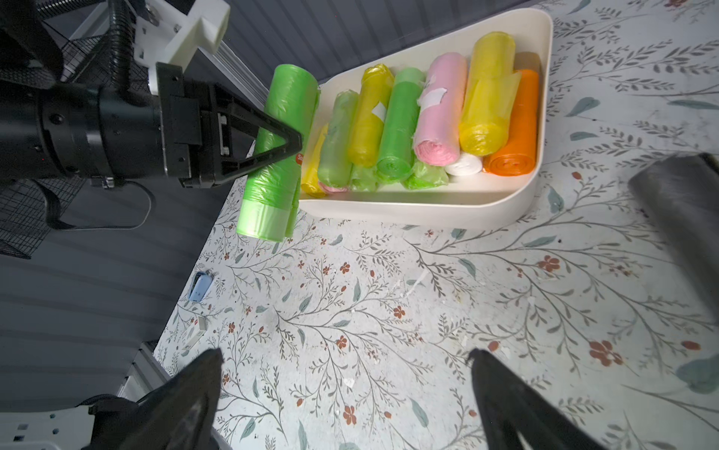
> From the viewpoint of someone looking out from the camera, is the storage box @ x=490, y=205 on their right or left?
Right
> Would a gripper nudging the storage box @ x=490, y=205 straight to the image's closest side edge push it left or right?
Right
